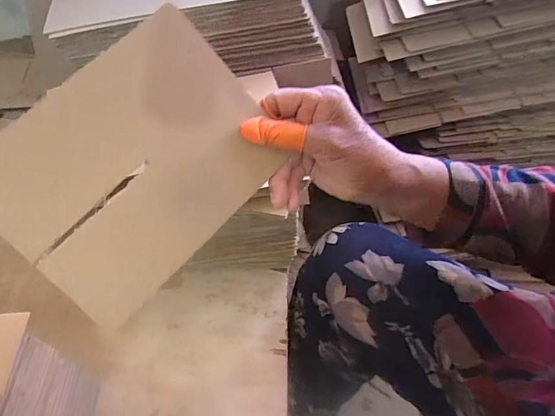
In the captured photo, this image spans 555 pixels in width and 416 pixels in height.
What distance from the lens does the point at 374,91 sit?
665mm

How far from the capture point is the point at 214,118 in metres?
0.308

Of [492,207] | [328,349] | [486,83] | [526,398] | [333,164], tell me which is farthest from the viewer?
[486,83]

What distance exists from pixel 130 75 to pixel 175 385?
0.366 m

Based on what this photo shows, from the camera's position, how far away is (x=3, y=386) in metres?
0.315

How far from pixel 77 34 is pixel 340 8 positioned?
0.521 metres

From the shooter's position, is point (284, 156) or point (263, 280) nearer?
point (284, 156)

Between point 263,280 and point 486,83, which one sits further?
point 486,83

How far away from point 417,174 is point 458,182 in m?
0.039

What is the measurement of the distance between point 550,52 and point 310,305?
0.480 metres

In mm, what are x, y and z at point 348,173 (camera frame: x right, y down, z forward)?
(52, -27, 313)

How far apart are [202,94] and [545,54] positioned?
533 millimetres

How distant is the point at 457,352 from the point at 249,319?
0.236m

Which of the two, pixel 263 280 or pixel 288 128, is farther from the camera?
pixel 263 280

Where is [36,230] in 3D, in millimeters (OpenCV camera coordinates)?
(-162, 15, 258)

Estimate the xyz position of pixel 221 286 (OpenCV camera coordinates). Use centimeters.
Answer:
(-7.9, 10.6, 55.2)

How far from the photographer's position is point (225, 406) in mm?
464

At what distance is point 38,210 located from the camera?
0.258m

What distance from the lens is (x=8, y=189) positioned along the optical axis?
9.78 inches

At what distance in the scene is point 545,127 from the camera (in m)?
0.680

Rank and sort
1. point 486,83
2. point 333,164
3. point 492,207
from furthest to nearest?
point 486,83 → point 492,207 → point 333,164

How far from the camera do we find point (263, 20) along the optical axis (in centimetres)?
55.0

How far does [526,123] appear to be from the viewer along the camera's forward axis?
2.227ft
